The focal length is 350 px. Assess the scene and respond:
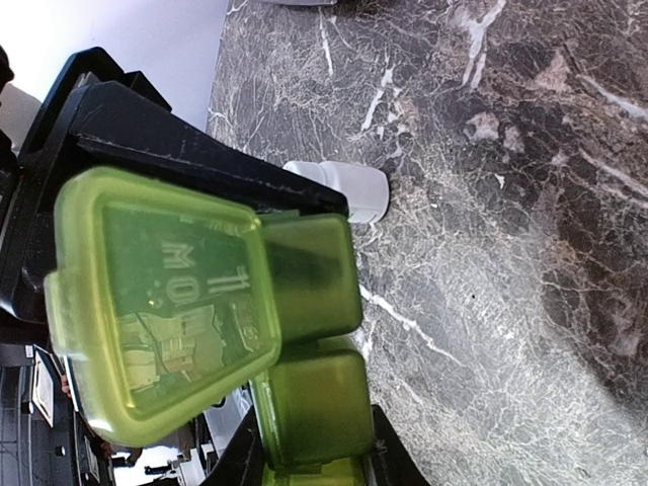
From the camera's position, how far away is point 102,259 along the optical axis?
0.04m

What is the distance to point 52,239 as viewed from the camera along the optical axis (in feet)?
0.23

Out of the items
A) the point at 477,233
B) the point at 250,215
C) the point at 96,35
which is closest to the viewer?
the point at 250,215

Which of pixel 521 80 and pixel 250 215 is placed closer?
pixel 250 215

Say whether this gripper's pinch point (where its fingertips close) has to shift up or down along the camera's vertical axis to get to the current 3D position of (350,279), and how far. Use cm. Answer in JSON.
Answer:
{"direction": "up", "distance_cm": 4.4}

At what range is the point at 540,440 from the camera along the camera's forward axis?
0.10 metres

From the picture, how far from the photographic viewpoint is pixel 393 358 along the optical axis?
174 mm

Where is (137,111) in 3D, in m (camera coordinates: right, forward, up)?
(-0.047, 0.079, 0.035)

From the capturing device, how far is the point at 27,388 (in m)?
3.29

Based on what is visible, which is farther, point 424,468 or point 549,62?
point 424,468

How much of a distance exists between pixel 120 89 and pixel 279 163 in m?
0.21

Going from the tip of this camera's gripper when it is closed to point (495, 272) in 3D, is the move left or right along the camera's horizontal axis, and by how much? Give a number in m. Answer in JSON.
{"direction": "right", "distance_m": 0.069}

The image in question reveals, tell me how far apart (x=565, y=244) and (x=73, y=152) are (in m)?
0.15

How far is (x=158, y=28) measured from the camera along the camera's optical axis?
1.463 feet

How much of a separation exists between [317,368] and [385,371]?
12.8 cm

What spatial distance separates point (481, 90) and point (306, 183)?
0.09 meters

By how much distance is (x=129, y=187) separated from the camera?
0.146ft

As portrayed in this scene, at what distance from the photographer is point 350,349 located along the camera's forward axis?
7.0 cm

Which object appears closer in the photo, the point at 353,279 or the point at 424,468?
the point at 353,279

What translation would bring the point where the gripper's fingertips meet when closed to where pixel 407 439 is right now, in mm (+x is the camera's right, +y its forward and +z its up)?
(50, 70, -55)

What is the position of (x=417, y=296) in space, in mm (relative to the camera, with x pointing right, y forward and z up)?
(49, 158, -25)

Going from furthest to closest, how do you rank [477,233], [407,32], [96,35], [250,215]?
[96,35]
[407,32]
[477,233]
[250,215]

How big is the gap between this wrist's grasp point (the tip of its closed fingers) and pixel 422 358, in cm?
8.1

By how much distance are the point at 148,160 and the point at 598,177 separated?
0.13 meters

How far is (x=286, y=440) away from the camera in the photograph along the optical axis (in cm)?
6.4

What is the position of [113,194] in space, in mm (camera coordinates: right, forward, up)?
(-28, 42, 7)

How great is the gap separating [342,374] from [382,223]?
0.394 ft
